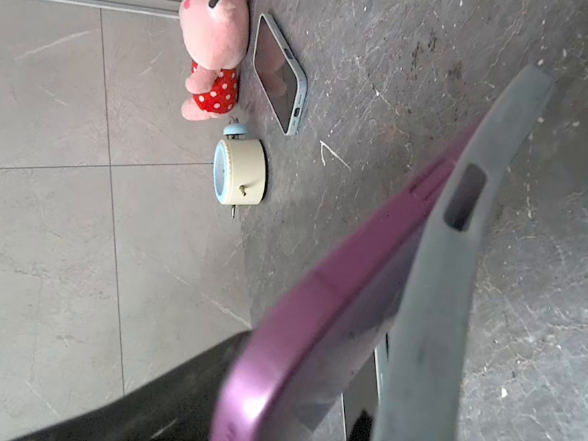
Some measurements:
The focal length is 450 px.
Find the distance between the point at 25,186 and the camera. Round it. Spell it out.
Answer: seventy-eight centimetres
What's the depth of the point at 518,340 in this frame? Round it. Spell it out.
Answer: twenty-three centimetres
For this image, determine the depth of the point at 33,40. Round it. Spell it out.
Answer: eighty-one centimetres
